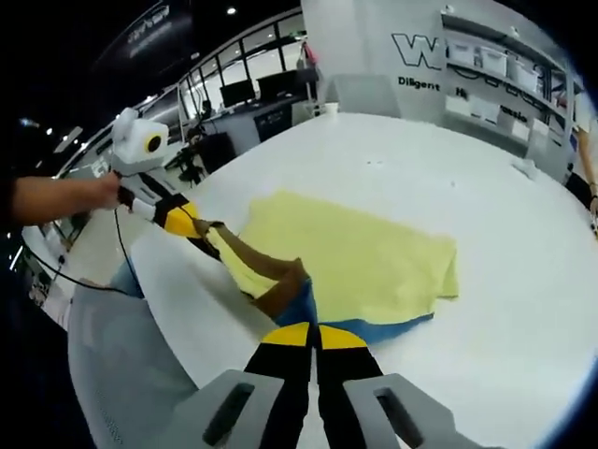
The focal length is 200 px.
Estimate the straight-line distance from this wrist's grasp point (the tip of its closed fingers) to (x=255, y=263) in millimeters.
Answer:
70

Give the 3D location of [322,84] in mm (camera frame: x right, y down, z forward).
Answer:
(169, -1962, 2044)

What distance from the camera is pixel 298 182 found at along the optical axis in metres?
0.460

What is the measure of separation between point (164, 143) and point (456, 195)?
547 millimetres

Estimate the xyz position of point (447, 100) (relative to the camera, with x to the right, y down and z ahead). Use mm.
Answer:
(1281, -1253, 1188)

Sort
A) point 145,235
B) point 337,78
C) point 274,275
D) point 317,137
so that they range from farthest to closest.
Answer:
point 337,78 → point 317,137 → point 145,235 → point 274,275

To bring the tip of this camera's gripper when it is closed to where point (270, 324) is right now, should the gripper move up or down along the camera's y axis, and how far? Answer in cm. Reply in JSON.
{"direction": "down", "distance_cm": 6.1}

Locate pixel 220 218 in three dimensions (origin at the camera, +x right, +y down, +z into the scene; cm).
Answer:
(-20.1, -3.7, 41.5)

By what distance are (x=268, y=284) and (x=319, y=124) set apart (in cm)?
88.3

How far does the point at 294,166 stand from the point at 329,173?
11.7 cm

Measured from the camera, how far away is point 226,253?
0.171 metres

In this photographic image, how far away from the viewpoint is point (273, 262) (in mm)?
150

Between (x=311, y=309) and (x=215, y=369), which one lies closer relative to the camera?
(x=311, y=309)

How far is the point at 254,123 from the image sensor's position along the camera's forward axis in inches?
73.48

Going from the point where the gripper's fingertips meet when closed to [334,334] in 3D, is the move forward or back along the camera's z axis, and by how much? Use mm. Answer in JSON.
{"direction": "back", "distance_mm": 33}

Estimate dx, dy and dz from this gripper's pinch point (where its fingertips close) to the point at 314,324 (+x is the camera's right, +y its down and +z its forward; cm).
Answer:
(-0.8, 0.1, -1.2)

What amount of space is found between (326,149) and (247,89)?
271.0 cm

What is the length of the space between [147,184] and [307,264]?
0.844 feet

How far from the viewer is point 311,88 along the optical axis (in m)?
2.090

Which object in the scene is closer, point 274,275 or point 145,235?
point 274,275

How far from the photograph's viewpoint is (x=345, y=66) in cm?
175.7

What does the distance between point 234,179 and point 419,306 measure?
1.830 feet

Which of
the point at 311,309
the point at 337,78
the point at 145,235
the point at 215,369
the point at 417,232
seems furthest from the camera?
the point at 337,78

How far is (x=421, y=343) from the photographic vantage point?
18.2cm

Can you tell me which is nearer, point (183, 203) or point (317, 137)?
point (183, 203)

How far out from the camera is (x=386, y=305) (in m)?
0.221

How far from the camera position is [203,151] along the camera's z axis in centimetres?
231.3
